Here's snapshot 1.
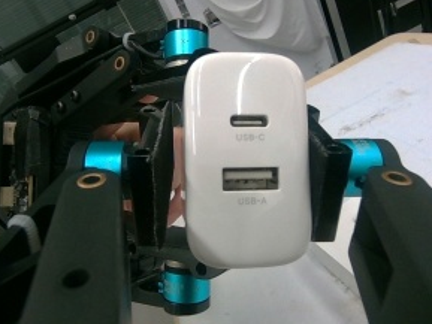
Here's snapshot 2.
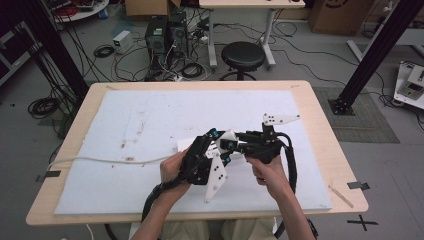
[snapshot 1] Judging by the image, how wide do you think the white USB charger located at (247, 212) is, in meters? approximately 0.030 metres
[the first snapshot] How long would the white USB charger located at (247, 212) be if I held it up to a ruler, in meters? approximately 0.057 metres
